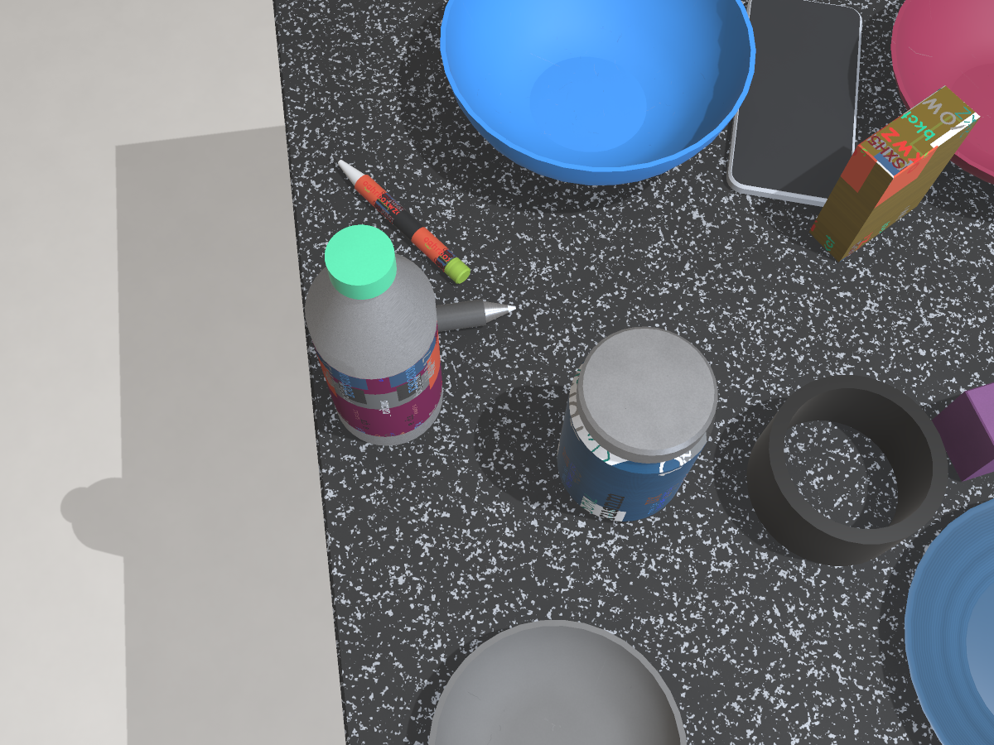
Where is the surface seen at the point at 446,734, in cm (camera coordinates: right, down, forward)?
(-2.4, 17.5, 50.1)

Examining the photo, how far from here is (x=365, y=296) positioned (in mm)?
449

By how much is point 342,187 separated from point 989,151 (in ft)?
1.348

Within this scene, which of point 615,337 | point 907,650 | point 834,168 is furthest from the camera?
point 834,168

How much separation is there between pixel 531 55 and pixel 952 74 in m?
0.278

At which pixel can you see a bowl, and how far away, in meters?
(598, 80), 0.678 meters

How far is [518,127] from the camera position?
2.162ft

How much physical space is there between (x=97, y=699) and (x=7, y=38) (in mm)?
935

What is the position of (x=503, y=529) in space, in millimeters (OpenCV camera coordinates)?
(3, 85, 562)

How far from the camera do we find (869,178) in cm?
56.4

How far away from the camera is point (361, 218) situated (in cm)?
63.8

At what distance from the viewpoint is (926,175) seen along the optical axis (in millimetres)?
595

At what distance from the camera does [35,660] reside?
1.131 meters

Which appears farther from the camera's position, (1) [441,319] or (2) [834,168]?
(2) [834,168]

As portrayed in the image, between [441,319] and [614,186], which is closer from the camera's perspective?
[441,319]

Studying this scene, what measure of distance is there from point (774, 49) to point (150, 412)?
0.864m

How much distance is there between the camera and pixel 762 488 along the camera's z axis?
0.547m

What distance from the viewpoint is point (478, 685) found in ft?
1.691
